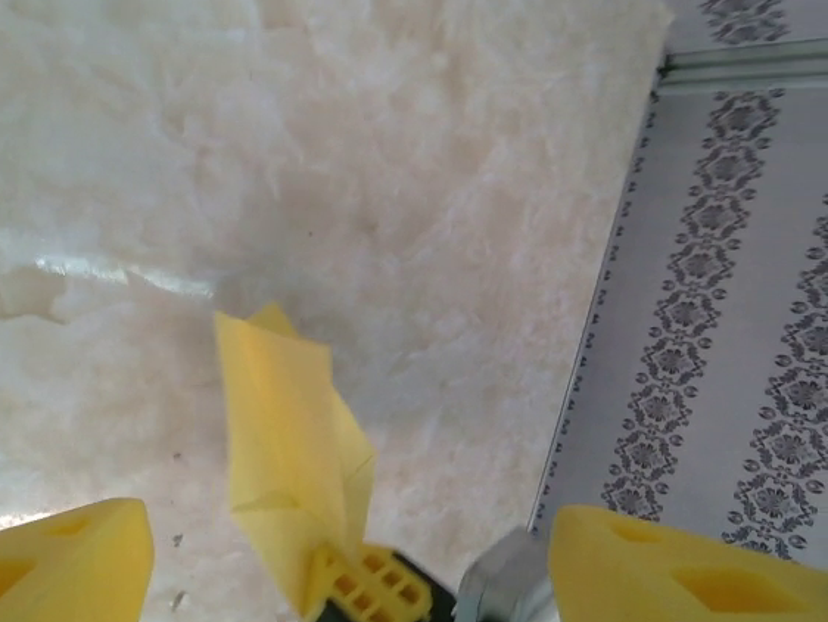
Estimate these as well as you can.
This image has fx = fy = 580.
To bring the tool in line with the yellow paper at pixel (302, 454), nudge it left.
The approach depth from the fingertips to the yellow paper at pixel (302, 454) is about 5.3 inches.
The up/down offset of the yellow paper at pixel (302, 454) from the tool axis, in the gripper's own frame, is 3.7 inches down.
